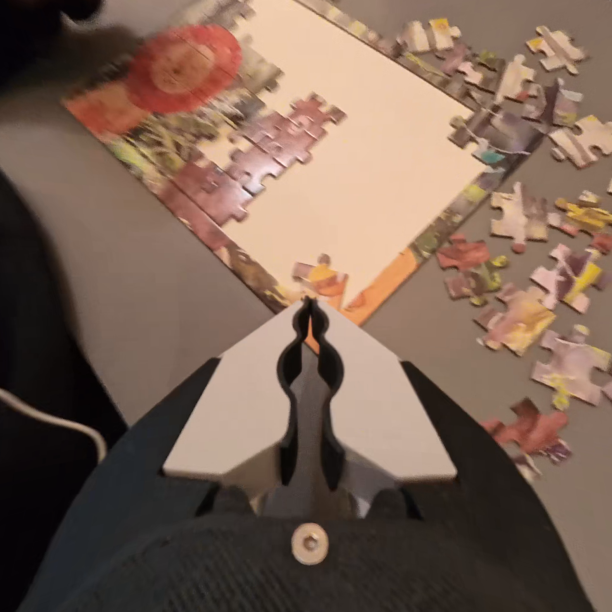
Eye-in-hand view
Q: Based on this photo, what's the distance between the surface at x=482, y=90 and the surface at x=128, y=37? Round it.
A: 30 cm
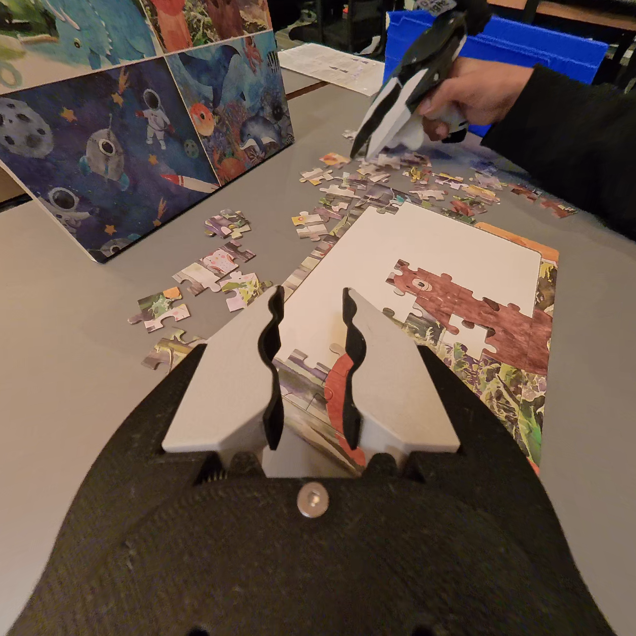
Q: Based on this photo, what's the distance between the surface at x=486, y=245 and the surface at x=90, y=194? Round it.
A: 37 cm
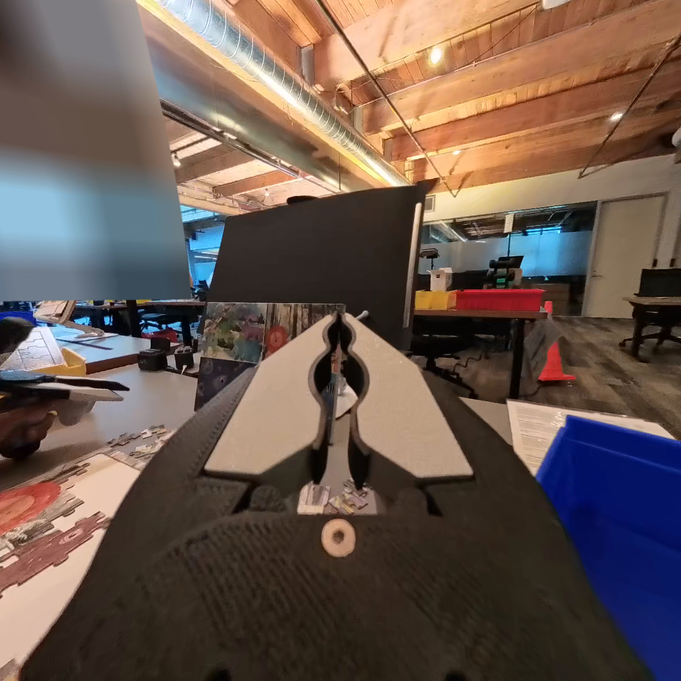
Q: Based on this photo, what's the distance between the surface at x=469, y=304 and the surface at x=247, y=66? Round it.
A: 261 cm
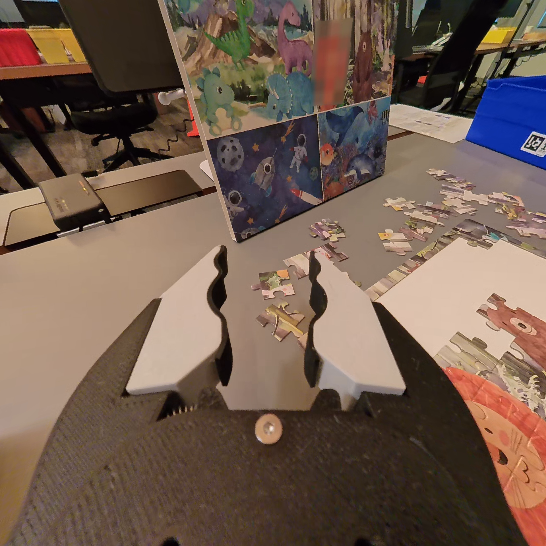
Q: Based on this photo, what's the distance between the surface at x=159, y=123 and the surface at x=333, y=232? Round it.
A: 367 cm
